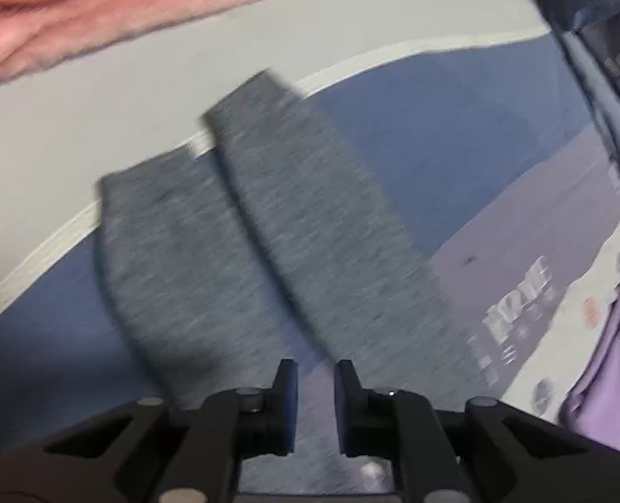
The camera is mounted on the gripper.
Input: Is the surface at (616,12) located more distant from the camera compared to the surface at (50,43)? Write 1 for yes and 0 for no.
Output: 1
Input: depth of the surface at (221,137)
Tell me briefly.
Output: Roughly 25.4 centimetres.
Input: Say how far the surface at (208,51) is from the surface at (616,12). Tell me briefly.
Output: Looks like 57.0 centimetres.
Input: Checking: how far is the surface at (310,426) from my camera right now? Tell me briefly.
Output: Around 26.9 centimetres.
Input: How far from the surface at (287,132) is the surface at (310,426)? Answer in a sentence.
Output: They're about 18.5 centimetres apart.
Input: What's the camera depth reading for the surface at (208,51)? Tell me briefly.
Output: Estimated at 25.7 centimetres.
